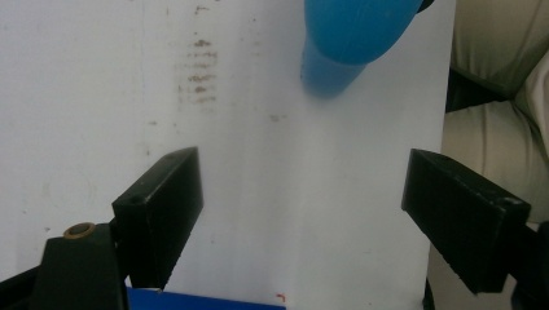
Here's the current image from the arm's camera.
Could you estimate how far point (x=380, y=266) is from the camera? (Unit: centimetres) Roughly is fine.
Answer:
28
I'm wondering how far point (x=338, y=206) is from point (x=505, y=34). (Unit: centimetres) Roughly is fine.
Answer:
34
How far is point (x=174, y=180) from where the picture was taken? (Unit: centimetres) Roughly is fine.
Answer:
8
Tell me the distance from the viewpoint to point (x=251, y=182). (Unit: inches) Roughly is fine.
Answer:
11
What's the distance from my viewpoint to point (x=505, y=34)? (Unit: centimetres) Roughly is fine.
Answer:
38
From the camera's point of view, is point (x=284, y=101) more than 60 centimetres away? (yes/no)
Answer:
no
